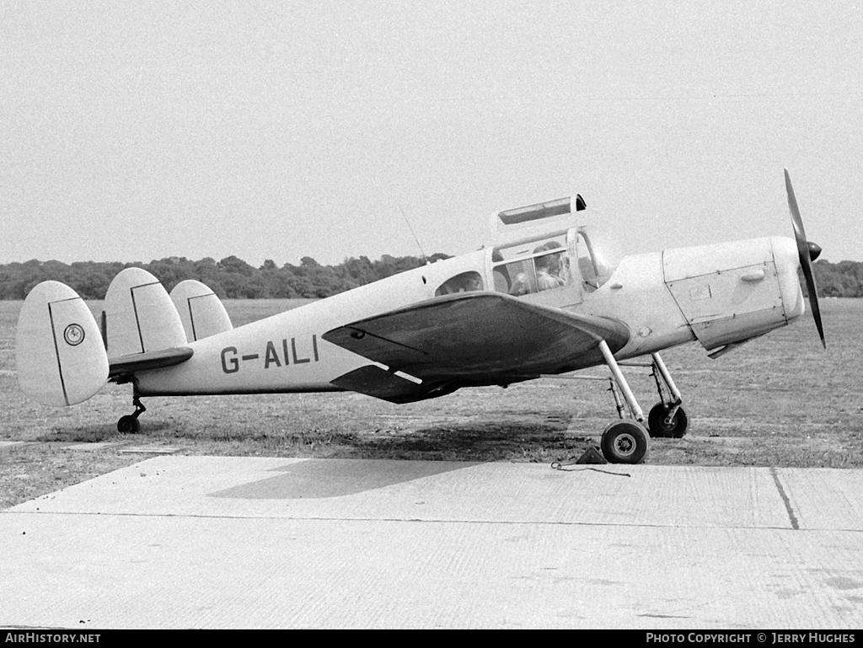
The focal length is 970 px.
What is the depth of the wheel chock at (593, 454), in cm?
798.4
